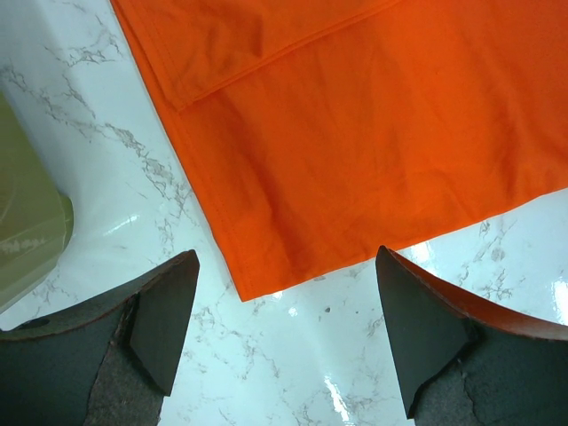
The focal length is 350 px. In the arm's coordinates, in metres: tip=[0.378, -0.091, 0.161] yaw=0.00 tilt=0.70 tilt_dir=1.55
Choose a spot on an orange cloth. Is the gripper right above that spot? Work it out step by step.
Orange cloth: pixel (338, 129)
Where the gripper would land: (283, 205)
Error right in the picture ≈ 0.045 m
Error up in the picture ≈ 0.062 m
Picture right, in the arm's axes = (cos(yaw), sin(yaw)) = (cos(0.00), sin(0.00)) = (1.000, 0.000)
Picture up, in the arm's axes = (-sin(yaw), cos(yaw)) = (0.000, 1.000)
Move = error right × picture right + error up × picture up = 0.045 × (1.000, 0.000) + 0.062 × (0.000, 1.000) = (0.045, 0.062) m
Goal = tip + move = (0.378, -0.091) + (0.045, 0.062) = (0.423, -0.029) m
Distance to move = √(0.045² + 0.062²) = 0.077 m
Lined up (within 0.02 m)? 0.077 ≥ 0.02, so no
